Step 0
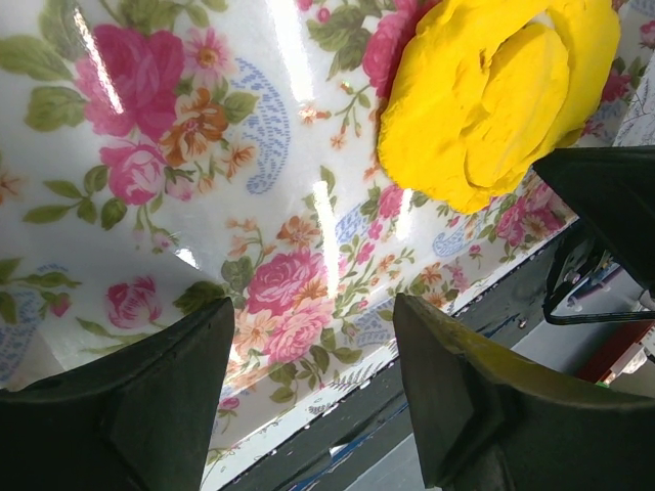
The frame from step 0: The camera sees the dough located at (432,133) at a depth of 15.6 cm.
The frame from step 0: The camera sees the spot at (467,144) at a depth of 17.1 cm.
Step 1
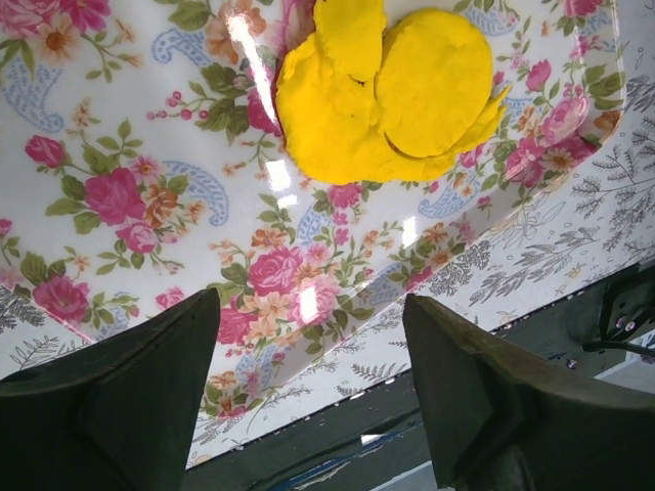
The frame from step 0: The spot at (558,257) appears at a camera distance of 34.5 cm.
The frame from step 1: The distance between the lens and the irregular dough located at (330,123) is 19.8 cm.
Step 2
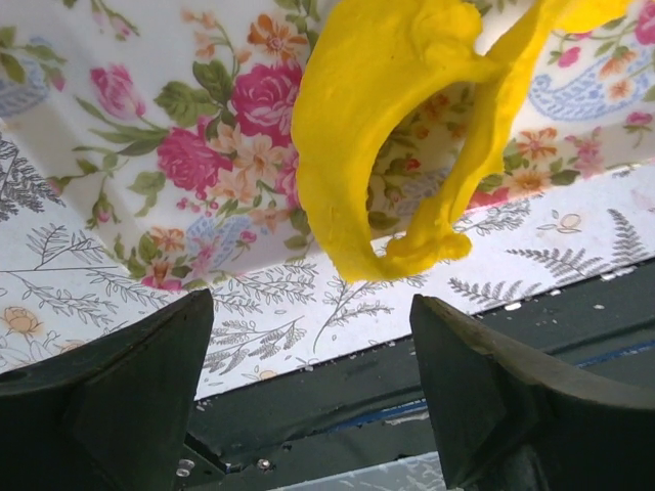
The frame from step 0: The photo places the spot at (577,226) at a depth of 34.2 cm.
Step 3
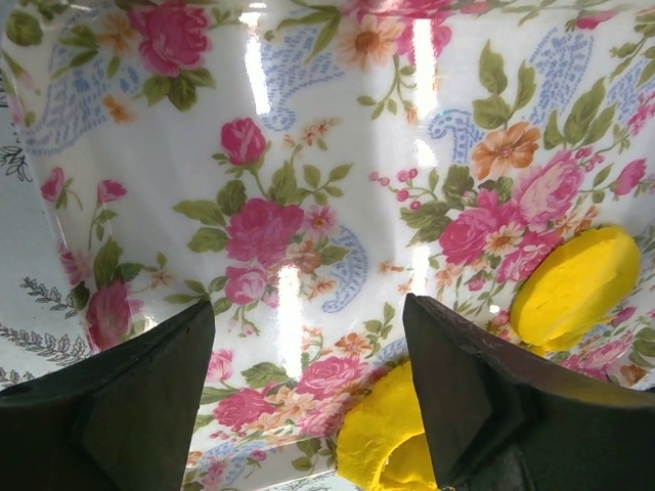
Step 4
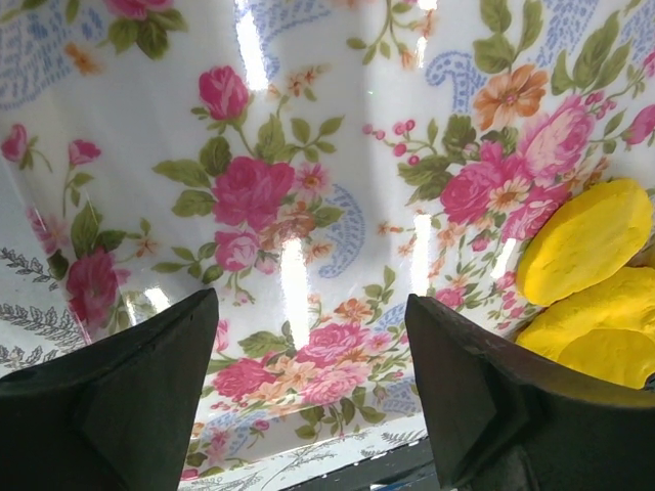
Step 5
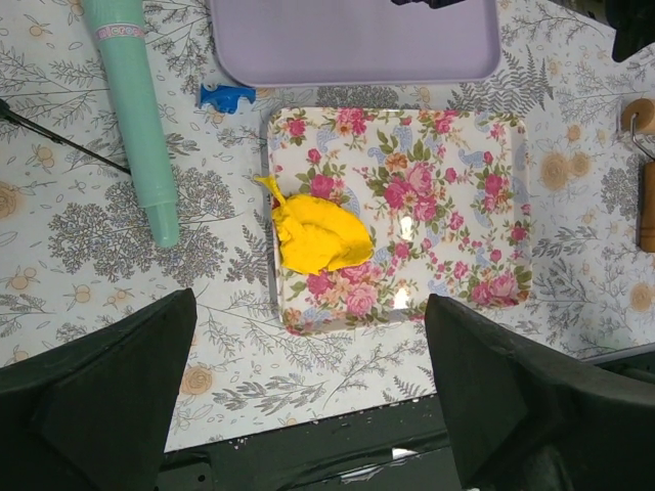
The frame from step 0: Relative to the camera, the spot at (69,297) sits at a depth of 11.2 cm.
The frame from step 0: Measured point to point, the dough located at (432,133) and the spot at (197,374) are 11.0 cm apart.
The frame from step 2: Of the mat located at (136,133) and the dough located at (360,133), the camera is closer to the dough.
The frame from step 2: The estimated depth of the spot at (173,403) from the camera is 11.3 cm.
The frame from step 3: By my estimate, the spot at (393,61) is 12.1 cm from the camera.
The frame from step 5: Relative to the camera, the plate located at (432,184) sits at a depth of 46.8 cm.
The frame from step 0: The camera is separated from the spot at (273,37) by 11.0 cm.
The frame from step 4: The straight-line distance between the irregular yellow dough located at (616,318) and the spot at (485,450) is 18.8 cm.
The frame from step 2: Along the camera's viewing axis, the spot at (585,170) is 16.3 cm out.
